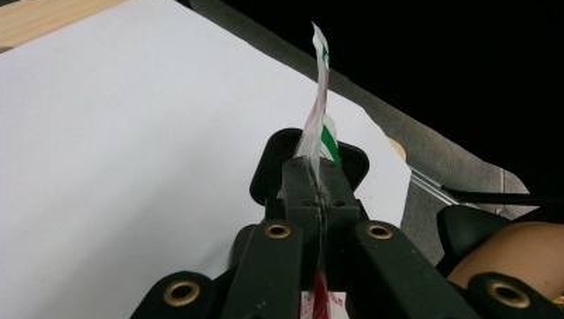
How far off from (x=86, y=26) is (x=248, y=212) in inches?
13.52

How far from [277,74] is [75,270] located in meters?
0.362

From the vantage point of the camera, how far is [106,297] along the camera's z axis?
0.824 ft

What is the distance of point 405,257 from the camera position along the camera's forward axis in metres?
0.062

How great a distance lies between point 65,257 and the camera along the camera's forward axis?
0.258 metres

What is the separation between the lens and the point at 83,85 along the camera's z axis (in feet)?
1.187

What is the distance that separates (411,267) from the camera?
0.059 metres

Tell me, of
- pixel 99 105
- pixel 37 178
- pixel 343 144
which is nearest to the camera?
pixel 343 144

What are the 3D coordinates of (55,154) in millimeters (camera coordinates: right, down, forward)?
(-228, -5, 306)

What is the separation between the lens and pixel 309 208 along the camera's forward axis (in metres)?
0.084

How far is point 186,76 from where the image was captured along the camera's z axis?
1.378ft

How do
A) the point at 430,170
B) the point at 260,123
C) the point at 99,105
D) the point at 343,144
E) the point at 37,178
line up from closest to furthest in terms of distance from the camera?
the point at 343,144 → the point at 37,178 → the point at 99,105 → the point at 260,123 → the point at 430,170

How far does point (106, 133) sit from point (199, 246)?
165 millimetres

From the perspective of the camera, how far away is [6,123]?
0.308m

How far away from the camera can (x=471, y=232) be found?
414mm

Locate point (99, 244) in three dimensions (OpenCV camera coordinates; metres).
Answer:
(-0.163, 0.076, 0.271)

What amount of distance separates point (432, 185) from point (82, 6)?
142.9 centimetres

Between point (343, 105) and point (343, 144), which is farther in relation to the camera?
point (343, 105)

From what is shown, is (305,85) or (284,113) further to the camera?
(305,85)

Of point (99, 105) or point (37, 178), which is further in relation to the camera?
point (99, 105)

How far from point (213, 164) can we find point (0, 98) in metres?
0.231

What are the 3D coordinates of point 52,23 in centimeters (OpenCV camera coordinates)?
(-32.3, -19.2, 42.9)

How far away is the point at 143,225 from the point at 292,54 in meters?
1.527
